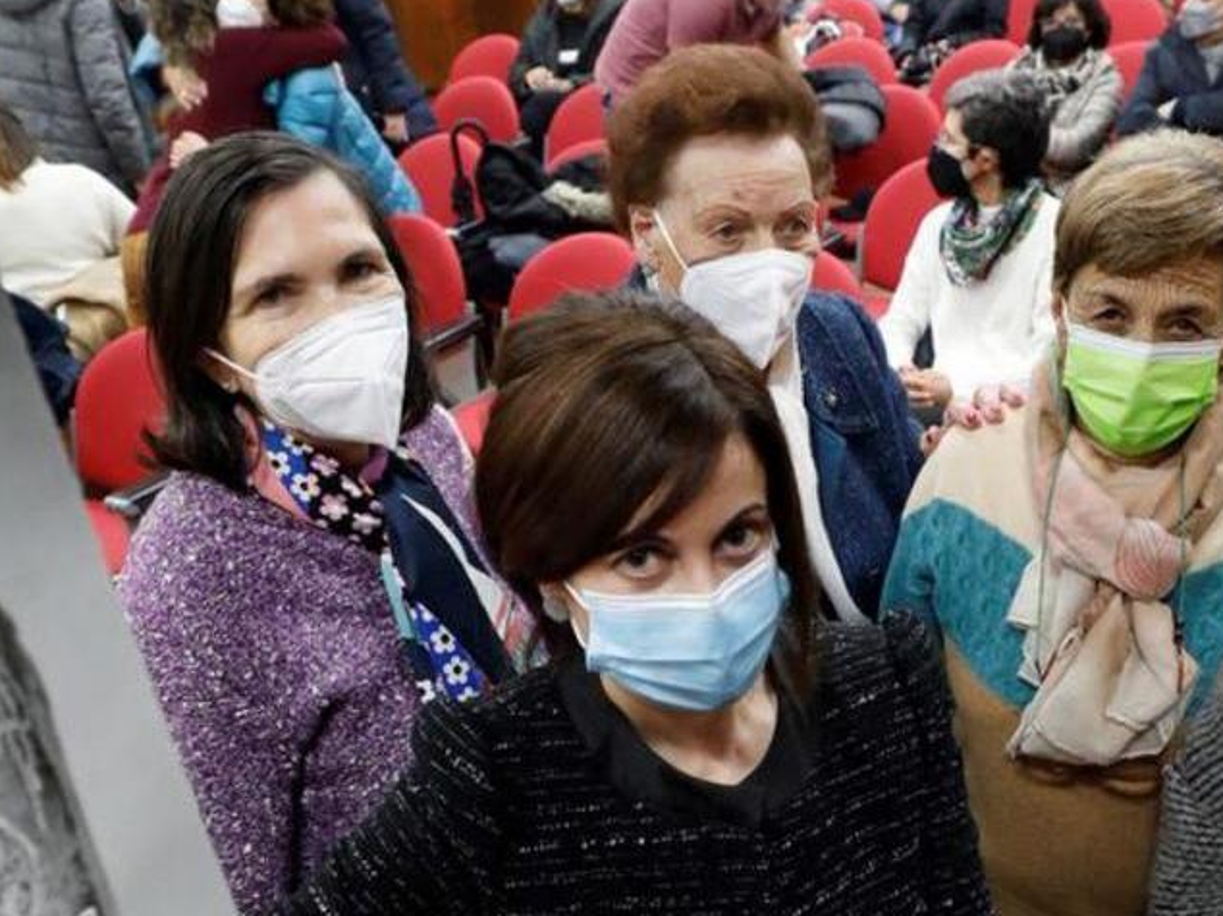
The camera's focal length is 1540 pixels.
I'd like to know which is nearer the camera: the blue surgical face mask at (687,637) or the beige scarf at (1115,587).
The blue surgical face mask

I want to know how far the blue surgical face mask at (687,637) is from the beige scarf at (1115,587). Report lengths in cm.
48.8 cm

